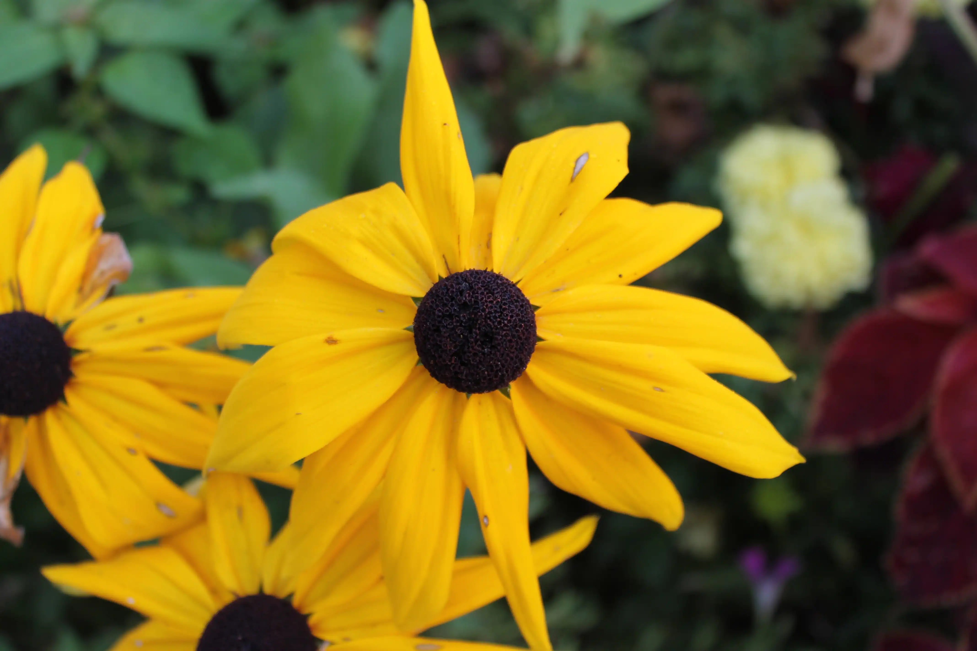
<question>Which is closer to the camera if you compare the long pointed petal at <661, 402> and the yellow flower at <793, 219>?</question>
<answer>the long pointed petal</answer>
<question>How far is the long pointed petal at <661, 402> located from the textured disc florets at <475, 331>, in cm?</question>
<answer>3.0 centimeters</answer>
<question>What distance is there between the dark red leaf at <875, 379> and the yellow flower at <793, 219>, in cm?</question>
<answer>4.5 centimeters</answer>
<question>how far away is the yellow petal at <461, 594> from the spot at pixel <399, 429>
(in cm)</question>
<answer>3.0 centimeters</answer>
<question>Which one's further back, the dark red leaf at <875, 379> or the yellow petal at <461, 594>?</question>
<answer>the dark red leaf</answer>
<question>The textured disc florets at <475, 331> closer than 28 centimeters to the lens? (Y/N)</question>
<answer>Y</answer>
